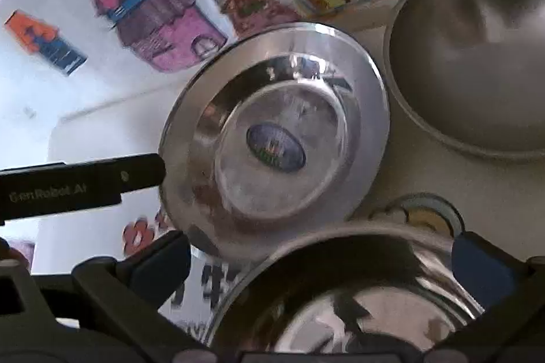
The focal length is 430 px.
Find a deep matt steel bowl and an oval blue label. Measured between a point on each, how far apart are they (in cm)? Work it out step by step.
Deep matt steel bowl: pixel (510, 56), depth ≈ 20.8 cm
Oval blue label: pixel (276, 137), depth ≈ 28.1 cm
Offset in the image plane ≈ 13.7 cm
Depth offset = 28.1 − 20.8 = 7.3 cm
Straight-line distance = √(offset in the image plane² + depth offset²) = √(13.7² + 7.3²) = 15.5 cm
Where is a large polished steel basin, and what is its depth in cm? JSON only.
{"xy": [351, 287], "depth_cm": 19.8}
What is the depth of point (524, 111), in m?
0.192
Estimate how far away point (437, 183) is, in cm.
22.5
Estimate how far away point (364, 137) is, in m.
0.244
